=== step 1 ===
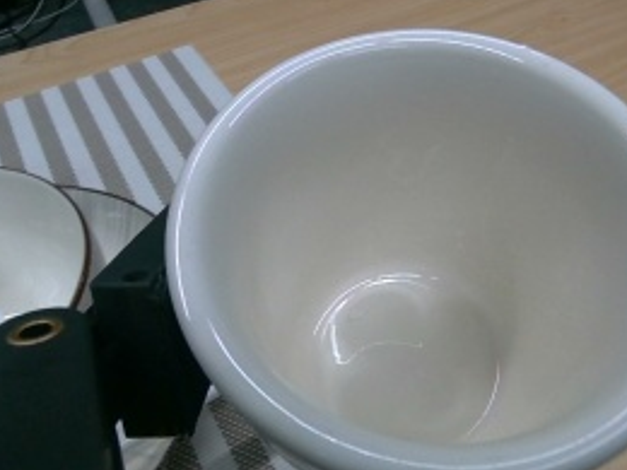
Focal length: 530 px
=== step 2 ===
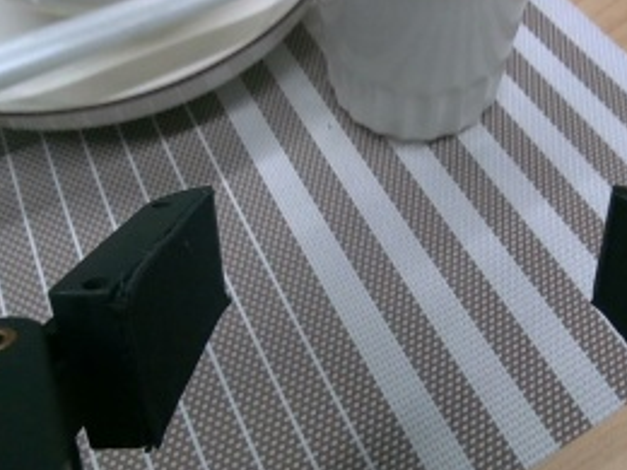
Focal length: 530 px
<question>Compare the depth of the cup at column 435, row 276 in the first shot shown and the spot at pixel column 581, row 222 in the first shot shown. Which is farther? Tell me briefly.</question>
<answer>I'd go with the cup at column 435, row 276 in the first shot shown.</answer>
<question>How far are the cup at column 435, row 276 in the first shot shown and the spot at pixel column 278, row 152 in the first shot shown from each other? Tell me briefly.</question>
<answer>Roughly 51 mm.</answer>
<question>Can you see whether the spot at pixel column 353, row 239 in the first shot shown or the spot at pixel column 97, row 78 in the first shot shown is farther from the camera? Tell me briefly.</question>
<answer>The spot at pixel column 97, row 78 in the first shot shown, I'd say.</answer>
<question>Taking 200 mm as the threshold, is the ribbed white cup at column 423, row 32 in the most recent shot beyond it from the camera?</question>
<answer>Nope.</answer>
